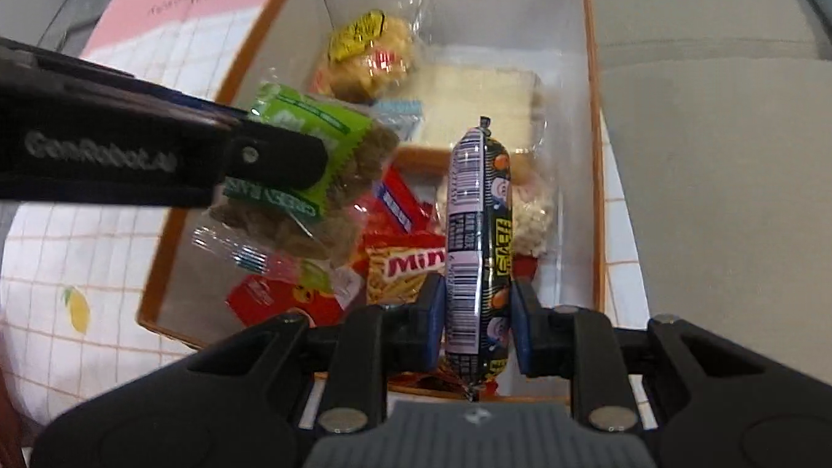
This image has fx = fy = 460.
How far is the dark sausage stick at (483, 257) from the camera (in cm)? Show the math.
Real span ≈ 2.0 cm
Opposite edges: (446, 256), (511, 258)
Span in pixels = √((511 - 446)² + (258 - 256)²) = 65 px
Distance from the camera = focal length · real span / span in pixels = 460 · 2.0 / 65 = 14.2 cm
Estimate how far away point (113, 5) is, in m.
0.49
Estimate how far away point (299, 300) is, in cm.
22.8
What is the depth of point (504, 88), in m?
0.33
